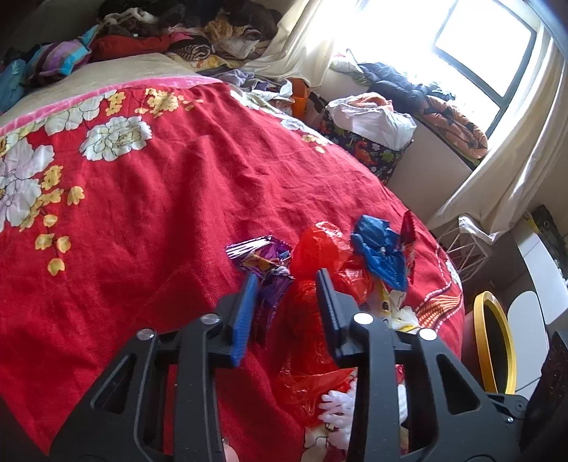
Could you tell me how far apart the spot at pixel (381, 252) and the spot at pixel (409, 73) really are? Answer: about 71.4 inches
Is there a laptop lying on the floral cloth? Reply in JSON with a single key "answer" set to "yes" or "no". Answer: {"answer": "no"}
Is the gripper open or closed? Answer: It is open.
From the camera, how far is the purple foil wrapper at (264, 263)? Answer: about 5.4 inches
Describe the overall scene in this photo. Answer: A black gripper with blue on its fingers reaches over a red floral cloth, where several crumpled wrappers and bags are lying. Piles of clothes and fabric sit in the background, near pale curtains and a bright window.
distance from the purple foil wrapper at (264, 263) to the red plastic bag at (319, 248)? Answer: about 1.6 inches
